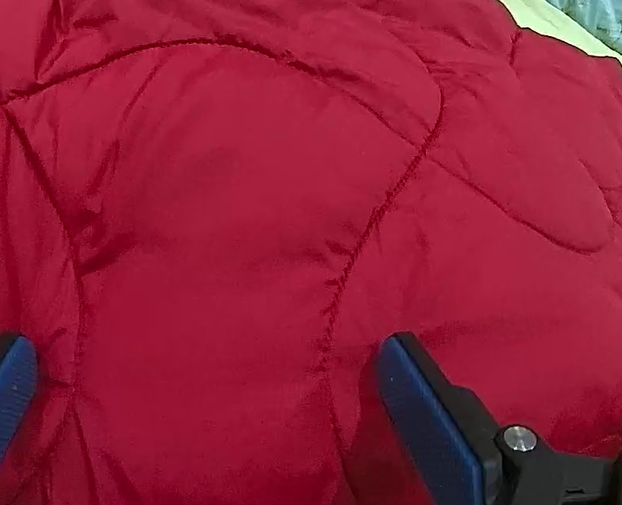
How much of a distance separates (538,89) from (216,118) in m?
0.20

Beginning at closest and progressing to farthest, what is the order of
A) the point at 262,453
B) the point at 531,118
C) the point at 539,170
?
the point at 262,453 < the point at 539,170 < the point at 531,118

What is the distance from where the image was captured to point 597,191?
195 mm

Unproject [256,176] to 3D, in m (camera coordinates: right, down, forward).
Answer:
(-0.014, -0.020, 0.126)

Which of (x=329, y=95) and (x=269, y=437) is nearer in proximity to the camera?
(x=269, y=437)

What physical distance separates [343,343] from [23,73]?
0.12 m

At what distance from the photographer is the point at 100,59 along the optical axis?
0.435 ft

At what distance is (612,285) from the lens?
162 millimetres

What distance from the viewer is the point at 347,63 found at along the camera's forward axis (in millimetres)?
172

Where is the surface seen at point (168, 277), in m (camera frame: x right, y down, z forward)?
(-0.033, 0.006, 0.111)

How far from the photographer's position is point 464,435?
0.262 ft

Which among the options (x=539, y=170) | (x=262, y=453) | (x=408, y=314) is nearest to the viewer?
(x=262, y=453)

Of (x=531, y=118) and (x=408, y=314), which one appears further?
(x=531, y=118)

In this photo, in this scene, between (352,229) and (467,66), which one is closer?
(352,229)

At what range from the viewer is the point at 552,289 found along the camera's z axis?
14.7cm

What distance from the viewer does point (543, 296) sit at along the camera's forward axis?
0.473 feet

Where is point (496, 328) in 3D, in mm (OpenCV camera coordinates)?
(54, 22, 132)

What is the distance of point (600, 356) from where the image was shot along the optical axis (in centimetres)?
14.1

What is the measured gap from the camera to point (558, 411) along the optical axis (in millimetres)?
129

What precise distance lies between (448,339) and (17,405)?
4.19 inches

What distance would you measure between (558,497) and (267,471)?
0.07m

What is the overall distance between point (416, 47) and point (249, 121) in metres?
0.13

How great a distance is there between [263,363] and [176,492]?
37mm
